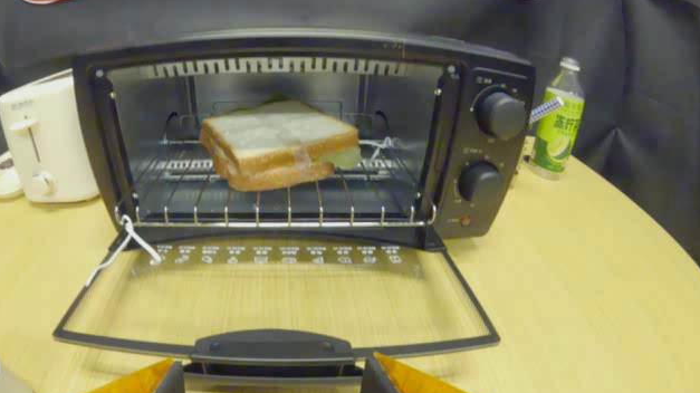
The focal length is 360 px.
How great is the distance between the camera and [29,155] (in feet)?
0.839

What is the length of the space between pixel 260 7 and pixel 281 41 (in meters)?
0.455

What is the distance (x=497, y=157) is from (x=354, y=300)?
0.162m

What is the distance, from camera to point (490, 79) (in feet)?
0.735

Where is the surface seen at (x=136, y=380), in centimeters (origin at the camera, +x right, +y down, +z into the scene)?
(-7.7, 7.9, 9.9)

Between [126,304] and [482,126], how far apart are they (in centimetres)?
28.8

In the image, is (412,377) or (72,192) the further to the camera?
(72,192)

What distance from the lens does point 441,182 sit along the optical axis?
270 mm

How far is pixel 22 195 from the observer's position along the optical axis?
0.314 m

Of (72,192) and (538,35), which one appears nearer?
(72,192)

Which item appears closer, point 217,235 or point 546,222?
point 217,235

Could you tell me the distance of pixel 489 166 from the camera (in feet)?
0.845

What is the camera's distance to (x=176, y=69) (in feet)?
0.664

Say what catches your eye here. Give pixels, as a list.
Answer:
- door handle (271, 346)

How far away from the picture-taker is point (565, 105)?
1.343 feet

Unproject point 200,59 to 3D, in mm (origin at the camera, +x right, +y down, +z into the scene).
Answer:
(-87, -100, 194)

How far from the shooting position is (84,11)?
0.437m

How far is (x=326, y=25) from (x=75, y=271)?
585 mm
